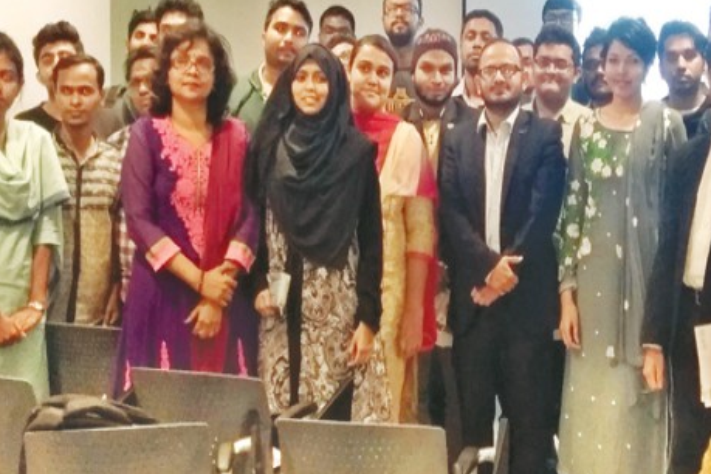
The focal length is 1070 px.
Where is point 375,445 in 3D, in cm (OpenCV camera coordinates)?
(5, 45, 237)

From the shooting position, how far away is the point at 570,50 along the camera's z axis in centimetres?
375

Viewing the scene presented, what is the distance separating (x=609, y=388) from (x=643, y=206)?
0.56 m

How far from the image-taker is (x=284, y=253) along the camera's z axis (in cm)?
309

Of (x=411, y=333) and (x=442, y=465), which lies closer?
(x=442, y=465)

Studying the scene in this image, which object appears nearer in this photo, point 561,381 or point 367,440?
point 367,440

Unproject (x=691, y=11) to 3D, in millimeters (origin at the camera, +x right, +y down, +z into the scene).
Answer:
(1880, -1258, 5765)

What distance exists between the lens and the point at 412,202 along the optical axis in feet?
10.7

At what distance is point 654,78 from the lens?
579cm

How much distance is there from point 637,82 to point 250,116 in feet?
4.64

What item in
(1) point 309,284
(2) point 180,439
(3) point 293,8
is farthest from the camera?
(3) point 293,8

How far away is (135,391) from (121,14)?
4.02 meters

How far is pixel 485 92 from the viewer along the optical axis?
131 inches

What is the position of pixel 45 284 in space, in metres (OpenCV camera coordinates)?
(-0.94, 0.14, 3.38)

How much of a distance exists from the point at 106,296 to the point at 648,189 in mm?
1757

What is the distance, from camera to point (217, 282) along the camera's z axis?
9.96 feet

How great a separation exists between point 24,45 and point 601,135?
3341mm

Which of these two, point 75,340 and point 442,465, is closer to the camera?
point 442,465

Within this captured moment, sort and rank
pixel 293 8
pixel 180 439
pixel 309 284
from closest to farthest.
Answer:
pixel 180 439, pixel 309 284, pixel 293 8

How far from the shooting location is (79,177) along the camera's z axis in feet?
11.5

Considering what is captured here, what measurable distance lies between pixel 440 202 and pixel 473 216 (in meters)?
0.11

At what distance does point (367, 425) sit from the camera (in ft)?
7.76

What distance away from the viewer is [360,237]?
3112mm
